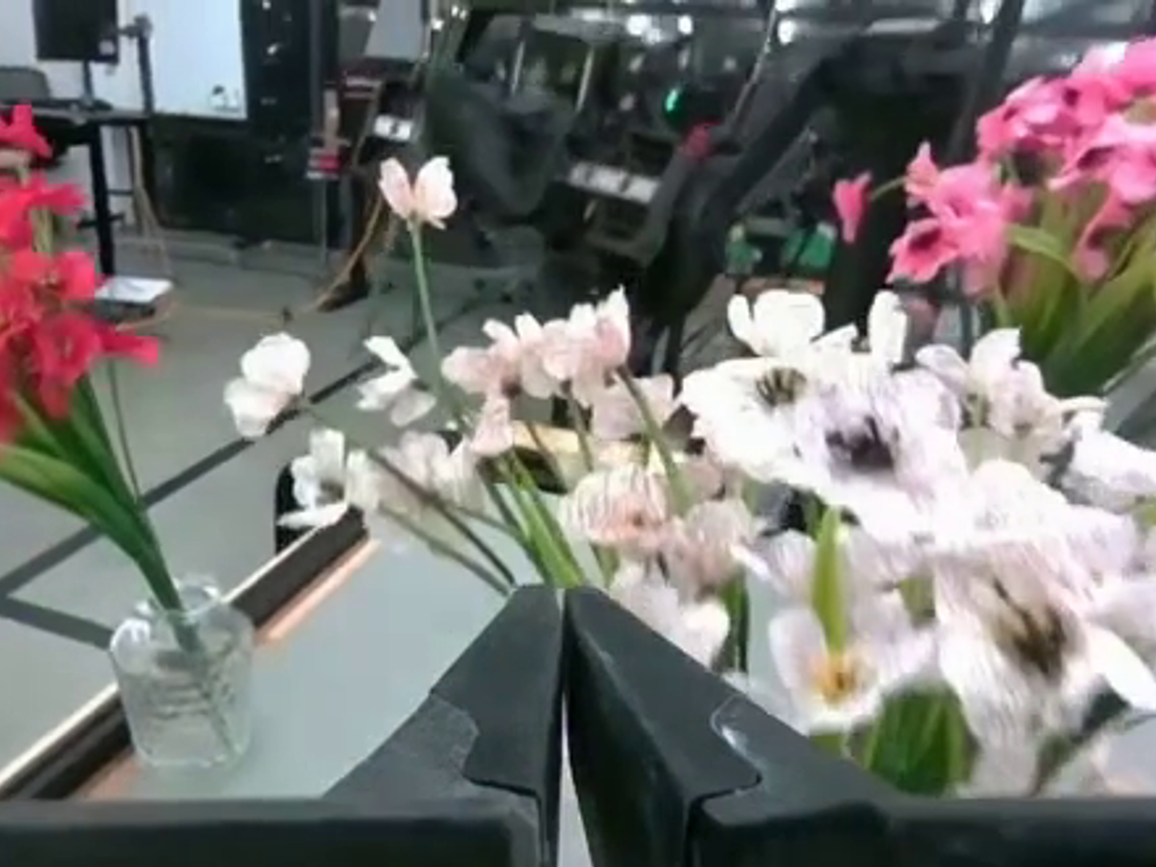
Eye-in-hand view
Prompt: From this photo, how wide is the vase located at (x=177, y=644) (centimeters)? No need to be exact. Leave out the unit.
Response: 7

Prompt: Find the depth of the vase located at (x=177, y=644). Report lengths in centimeters. No need to be exact. Leave out the unit.
Response: 43

